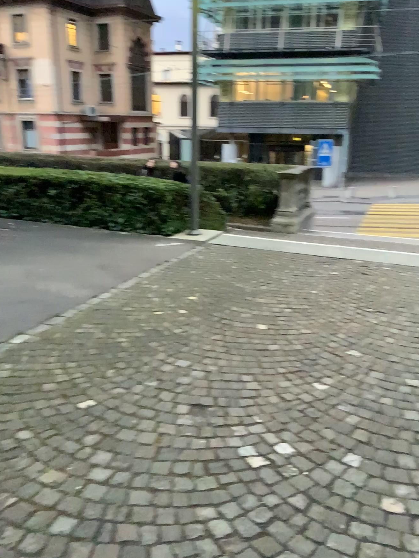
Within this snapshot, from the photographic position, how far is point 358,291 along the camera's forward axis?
16.3 ft

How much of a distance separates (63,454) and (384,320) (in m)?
2.90

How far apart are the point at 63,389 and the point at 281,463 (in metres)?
1.37

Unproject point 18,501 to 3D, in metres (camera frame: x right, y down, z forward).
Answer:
(-0.79, 0.92, 2.10)

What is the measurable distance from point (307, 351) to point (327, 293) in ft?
4.53

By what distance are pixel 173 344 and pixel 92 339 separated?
1.97 feet

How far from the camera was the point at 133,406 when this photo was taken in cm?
285

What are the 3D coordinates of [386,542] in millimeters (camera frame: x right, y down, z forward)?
(681, 1014, 1947)

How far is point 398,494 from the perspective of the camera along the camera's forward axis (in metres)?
2.21

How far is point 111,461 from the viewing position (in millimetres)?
2371

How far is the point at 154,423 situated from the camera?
2698 mm

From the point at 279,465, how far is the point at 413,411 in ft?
3.28

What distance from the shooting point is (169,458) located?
2.41 metres

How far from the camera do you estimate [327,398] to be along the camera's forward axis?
2996 mm

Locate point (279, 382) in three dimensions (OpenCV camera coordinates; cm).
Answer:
(44, 65, 319)

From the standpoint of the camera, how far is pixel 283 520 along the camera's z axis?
204cm

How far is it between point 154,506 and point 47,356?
166 centimetres

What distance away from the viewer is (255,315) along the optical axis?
432cm
